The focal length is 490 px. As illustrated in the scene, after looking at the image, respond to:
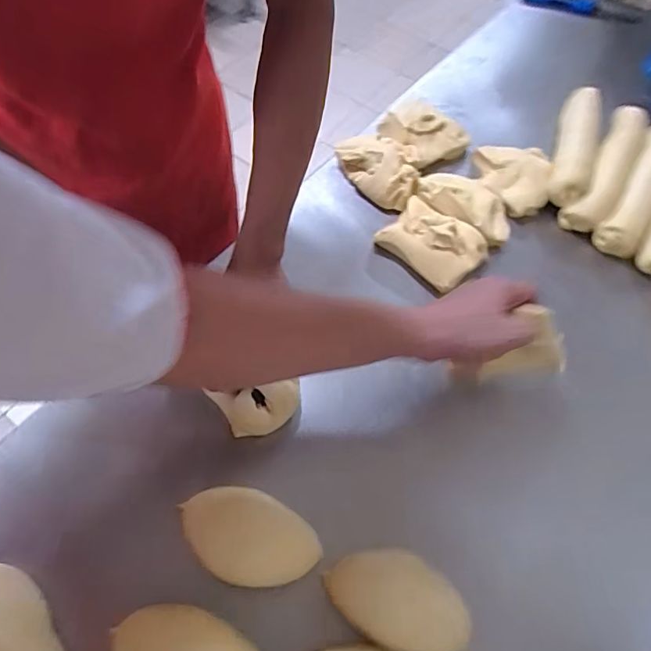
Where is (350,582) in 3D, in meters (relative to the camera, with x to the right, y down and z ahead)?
(0.022, 0.234, 0.453)

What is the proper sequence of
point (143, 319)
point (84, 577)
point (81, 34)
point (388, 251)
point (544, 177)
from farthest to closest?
1. point (544, 177)
2. point (388, 251)
3. point (84, 577)
4. point (81, 34)
5. point (143, 319)

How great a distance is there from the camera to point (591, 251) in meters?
0.727

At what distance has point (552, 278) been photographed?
67.8cm

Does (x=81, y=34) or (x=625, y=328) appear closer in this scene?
(x=81, y=34)

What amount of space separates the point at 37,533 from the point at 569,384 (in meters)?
0.602

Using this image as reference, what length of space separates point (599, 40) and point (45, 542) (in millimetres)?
1325

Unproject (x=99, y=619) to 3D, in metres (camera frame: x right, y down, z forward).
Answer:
(-0.201, 0.261, 0.427)

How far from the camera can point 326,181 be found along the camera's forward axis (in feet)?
2.419

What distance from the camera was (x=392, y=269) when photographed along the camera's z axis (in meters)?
0.665

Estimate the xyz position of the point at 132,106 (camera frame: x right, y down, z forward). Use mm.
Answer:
(-200, -227, 490)

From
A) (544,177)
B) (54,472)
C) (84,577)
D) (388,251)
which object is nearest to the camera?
(84,577)

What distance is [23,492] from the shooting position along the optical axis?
0.474m

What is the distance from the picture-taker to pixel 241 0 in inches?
96.07

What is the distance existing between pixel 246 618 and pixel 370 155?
1.932 feet

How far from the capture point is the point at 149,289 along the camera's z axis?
27.5 centimetres

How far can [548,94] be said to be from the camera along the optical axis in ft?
3.245

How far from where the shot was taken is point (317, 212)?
707 mm

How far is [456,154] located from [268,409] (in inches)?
20.64

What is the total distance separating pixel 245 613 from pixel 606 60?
1.233 m

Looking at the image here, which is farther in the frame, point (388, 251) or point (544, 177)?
point (544, 177)

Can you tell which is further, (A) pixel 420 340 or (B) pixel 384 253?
(B) pixel 384 253

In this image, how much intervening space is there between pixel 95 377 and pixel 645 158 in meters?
0.845
